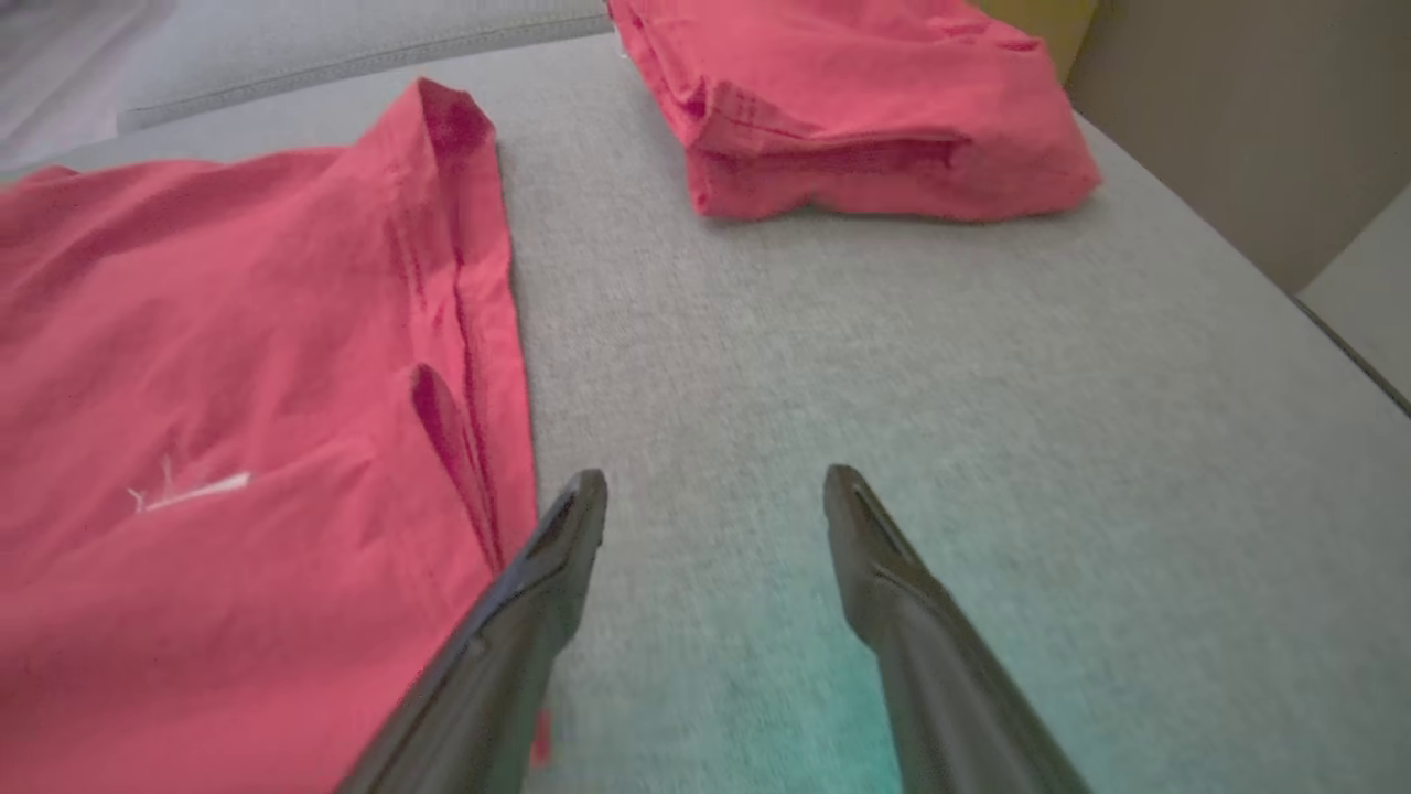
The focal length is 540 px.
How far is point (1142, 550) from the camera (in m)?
0.129
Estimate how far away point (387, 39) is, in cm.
41.2
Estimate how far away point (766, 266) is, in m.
0.179
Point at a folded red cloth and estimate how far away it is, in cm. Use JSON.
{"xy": [872, 99], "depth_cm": 17.6}
